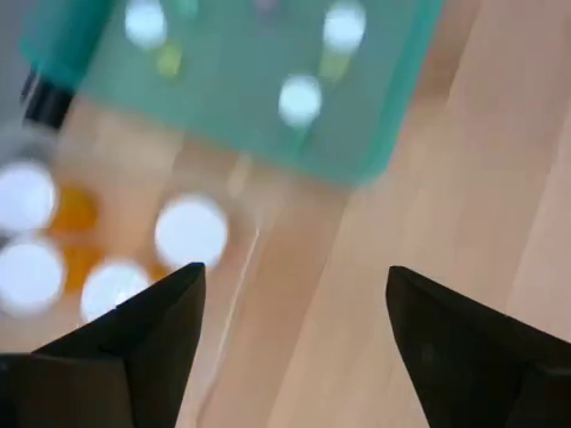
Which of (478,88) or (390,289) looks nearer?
(390,289)

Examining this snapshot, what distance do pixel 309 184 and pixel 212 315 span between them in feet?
0.439

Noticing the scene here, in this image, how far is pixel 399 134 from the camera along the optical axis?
32.9 centimetres

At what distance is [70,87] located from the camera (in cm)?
30.8

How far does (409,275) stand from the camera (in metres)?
0.098

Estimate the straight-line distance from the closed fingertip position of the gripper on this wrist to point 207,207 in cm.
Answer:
16.1

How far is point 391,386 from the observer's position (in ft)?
1.029

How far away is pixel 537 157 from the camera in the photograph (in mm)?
331

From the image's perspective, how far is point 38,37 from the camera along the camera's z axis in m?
0.284

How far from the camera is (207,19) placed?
1.081 ft

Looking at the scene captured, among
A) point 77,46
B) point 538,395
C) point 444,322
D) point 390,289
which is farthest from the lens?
point 77,46

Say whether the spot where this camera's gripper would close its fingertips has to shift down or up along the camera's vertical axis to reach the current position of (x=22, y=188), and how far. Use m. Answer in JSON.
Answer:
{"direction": "up", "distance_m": 0.036}

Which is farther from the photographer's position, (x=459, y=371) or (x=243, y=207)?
(x=243, y=207)

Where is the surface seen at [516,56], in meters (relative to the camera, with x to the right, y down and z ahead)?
(0.198, -0.135, 0.341)

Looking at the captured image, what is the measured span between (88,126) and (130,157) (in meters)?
0.044

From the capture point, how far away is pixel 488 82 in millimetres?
337

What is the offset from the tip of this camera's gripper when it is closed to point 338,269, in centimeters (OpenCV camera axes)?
(3.9, 2.6, 21.1)

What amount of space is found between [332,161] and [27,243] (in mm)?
228

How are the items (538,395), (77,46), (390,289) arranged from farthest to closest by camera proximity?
(77,46) > (390,289) > (538,395)

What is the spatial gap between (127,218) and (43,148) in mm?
89

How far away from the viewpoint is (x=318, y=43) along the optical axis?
1.093ft

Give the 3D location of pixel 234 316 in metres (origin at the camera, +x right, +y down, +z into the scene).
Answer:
(-0.042, 0.085, 0.314)

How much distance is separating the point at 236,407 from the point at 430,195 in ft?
0.767

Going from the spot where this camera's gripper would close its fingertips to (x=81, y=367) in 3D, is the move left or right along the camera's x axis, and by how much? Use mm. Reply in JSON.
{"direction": "left", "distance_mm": 30}

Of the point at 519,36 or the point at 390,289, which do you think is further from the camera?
the point at 519,36

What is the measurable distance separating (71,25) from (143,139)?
4.11 inches

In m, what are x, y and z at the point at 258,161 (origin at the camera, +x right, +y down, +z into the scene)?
(-0.023, -0.044, 0.318)
